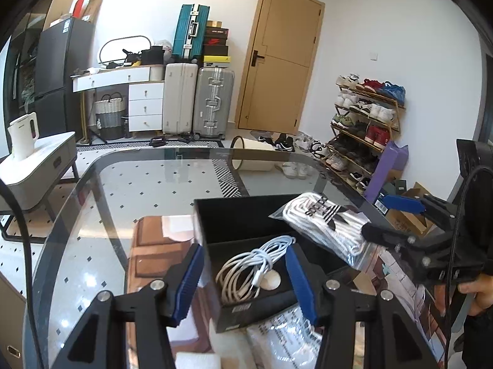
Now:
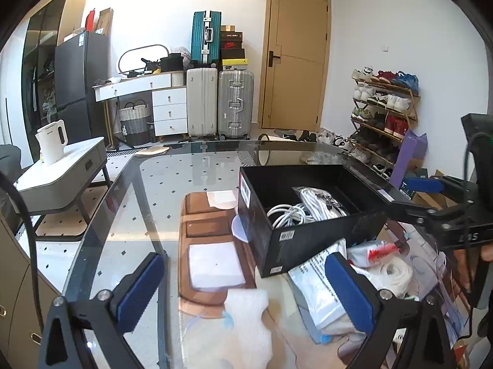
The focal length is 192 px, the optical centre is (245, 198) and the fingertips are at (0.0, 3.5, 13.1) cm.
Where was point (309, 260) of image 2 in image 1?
[271, 319]
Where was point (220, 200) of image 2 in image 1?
[175, 228]
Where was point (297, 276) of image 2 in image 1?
[256, 337]
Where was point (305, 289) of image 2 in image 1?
[264, 354]
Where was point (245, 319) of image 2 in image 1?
out of view
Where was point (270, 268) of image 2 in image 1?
[225, 327]
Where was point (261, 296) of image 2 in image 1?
[213, 363]
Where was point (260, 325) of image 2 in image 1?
out of view
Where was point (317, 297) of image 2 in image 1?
[277, 365]
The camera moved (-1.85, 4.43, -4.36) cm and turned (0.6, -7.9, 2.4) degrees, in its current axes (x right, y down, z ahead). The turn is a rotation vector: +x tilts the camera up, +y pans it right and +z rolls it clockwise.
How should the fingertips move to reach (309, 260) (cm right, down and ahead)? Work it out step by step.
Match in image 1: (271, 319)
Lens distortion: too large to triangulate
Depth ≈ 18.3 cm
Right of the camera ≈ 6.6 cm
Down from the camera ≈ 6.5 cm
Offset = (right, down, depth) - fingertips = (6.6, 6.5, 18.3) - (0.0, 3.5, 13.1) = (6.6, 3.0, 5.2) cm
Is that point where the fingertips would close? no
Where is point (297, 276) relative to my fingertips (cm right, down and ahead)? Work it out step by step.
Match in image 1: (256, 337)
Lens distortion: too large to triangulate
Depth ≈ 17.7 cm
Right of the camera ≈ 5.3 cm
Down from the camera ≈ 7.9 cm
Offset = (right, down, depth) - fingertips = (5.3, 7.9, 17.7) - (0.0, 3.5, 13.1) = (5.3, 4.4, 4.6) cm
Is that point where the fingertips would close? no
